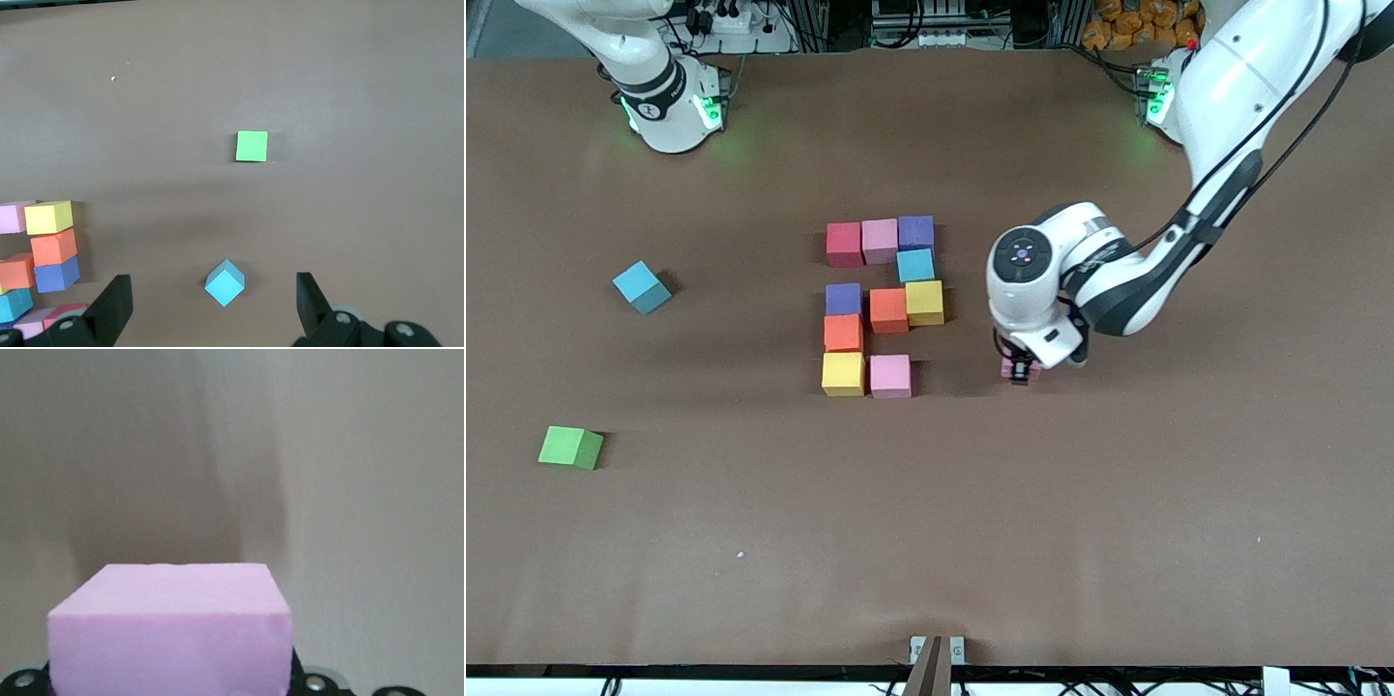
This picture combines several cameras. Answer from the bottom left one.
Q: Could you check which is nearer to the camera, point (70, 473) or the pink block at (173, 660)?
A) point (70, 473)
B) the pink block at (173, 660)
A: B)
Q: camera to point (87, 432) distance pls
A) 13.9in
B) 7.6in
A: B)
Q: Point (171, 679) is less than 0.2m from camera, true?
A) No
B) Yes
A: B)
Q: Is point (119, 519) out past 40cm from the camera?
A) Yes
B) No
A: B)
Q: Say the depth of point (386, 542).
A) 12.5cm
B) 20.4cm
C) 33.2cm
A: B)
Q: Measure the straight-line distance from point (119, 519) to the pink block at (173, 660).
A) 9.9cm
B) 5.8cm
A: A)
